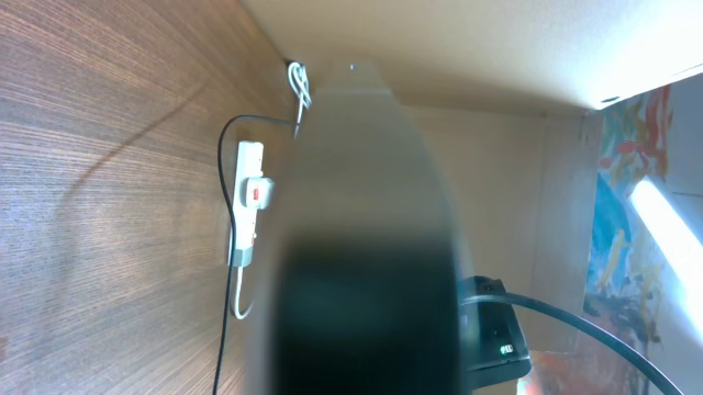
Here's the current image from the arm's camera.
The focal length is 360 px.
Prompt: Tell me the distance from the viewpoint to the surface at (x=625, y=329).
[A] 524cm
[B] 241cm
Response: B

Prompt: Say which is more distant from the camera: the surface at (x=682, y=112) or the surface at (x=484, y=222).
[A] the surface at (x=682, y=112)
[B] the surface at (x=484, y=222)
Response: A

Prompt: camera to the surface at (x=89, y=109) distance pls
[A] 14cm
[B] 55cm
[C] 108cm
[D] 28cm
Response: D

